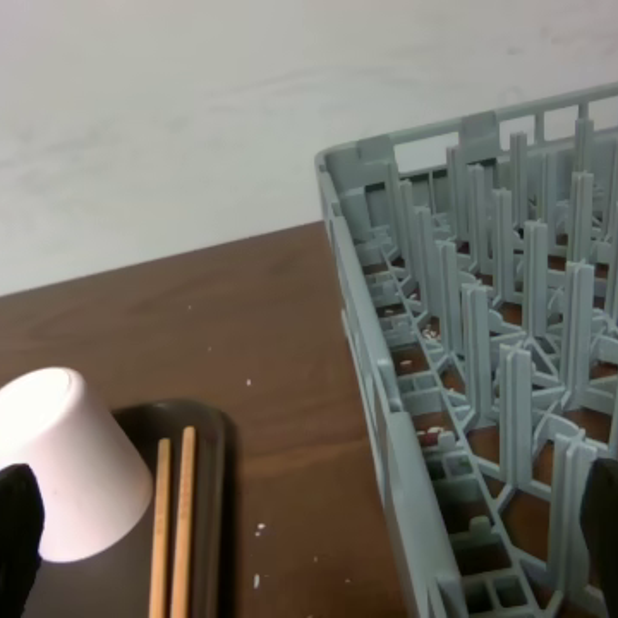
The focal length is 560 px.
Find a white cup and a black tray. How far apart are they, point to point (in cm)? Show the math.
White cup: at (47, 426), depth ≈ 26.6 cm
Black tray: at (95, 586), depth ≈ 27.8 cm
Gap across the image ≈ 8.5 cm
Depth gap = 27.8 - 26.6 = 1.2 cm
Distance = √(gap across the image² + depth gap²) = √(8.5² + 1.2²) = 8.6 cm
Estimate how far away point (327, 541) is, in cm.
27.5
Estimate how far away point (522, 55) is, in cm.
55.5
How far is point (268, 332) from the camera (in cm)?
45.1
